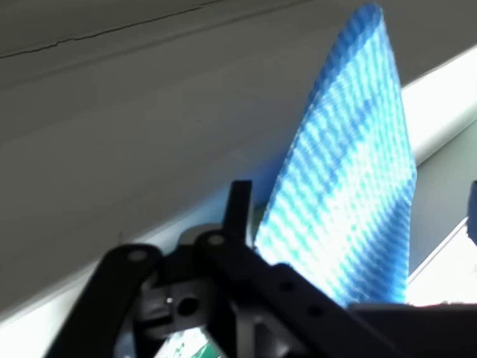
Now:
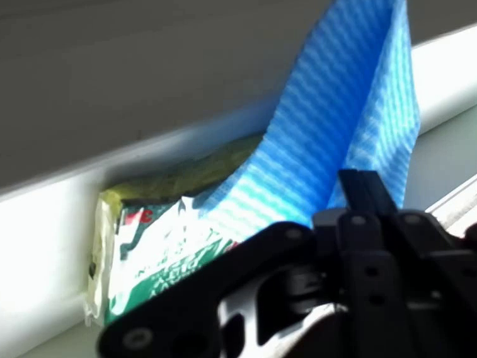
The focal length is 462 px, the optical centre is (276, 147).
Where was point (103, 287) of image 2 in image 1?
out of view
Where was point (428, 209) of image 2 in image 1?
[433, 252]
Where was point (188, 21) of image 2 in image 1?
[163, 83]
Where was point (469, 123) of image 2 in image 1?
[461, 150]
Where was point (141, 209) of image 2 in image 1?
hidden
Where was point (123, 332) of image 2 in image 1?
on the gripper
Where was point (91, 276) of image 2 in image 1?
out of view
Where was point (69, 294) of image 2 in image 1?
out of view
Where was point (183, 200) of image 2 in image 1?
hidden
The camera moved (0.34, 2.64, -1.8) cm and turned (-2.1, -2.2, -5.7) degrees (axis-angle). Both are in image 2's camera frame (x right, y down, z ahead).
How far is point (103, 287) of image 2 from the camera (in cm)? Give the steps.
In image 1: out of view, so can't triangulate
Estimated depth ≈ 19.8 cm
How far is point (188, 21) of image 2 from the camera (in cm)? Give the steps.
In image 1: (163, 83)
Lens distortion: small
With the camera's turn undone = (163, 83) rotated by (2.1, 2.2, 5.7) degrees = (189, 56)
Parallax in y = 56 − 21 = 35 px
Pixels from centre = 56 − 147 = -91 px
Depth = (focal length × move down − pixels from centre × move ahead) ÷ parallax = (462 × 2.64 − (-91) × (-1.8)) ÷ 35 = (1219.68 − 163.8) ÷ 35 = 1055.88 ÷ 35 = 30.2 cm
